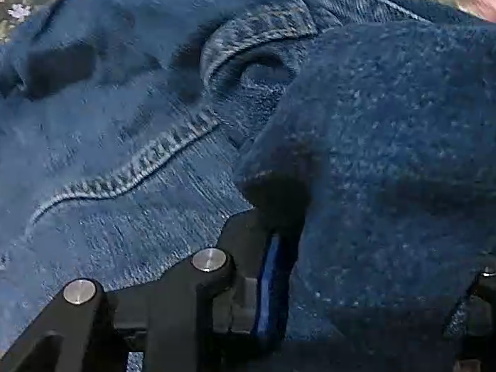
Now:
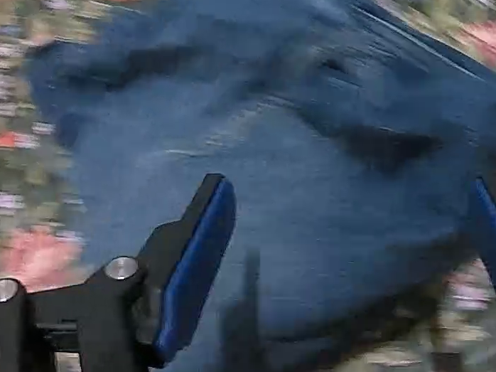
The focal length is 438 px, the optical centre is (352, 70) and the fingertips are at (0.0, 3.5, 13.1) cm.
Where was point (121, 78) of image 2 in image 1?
[31, 87]
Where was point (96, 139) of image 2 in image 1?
[11, 165]
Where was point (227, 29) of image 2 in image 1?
[124, 15]
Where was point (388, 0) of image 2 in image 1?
out of view
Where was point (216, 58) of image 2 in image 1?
[125, 55]
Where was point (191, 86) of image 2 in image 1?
[101, 93]
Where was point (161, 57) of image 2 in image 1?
[70, 58]
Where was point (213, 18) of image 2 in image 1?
[112, 2]
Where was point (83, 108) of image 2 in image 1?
[4, 132]
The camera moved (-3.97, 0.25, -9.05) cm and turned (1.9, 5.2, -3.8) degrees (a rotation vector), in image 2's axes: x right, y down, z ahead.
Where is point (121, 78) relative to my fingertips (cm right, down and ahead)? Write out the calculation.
In image 1: (31, 87)
Lens distortion: too large to triangulate
Estimated depth ≈ 26.7 cm
Right of the camera ≈ -15.7 cm
Down from the camera ≈ 0.5 cm
From the fingertips = (right, down, depth) - fingertips = (-15.7, 0.5, 26.7) - (0.0, 3.5, 13.1) = (-15.7, -3.0, 13.6) cm
If I closed now, would that point be between the fingertips? no
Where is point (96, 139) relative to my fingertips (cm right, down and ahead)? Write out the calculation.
In image 1: (11, 165)
Lens distortion: too large to triangulate
Estimated depth ≈ 25.6 cm
Right of the camera ≈ -17.2 cm
Down from the camera ≈ 4.6 cm
From the fingertips = (right, down, depth) - fingertips = (-17.2, 4.6, 25.6) - (0.0, 3.5, 13.1) = (-17.2, 1.1, 12.5) cm
If I closed now, would that point be between the fingertips? no
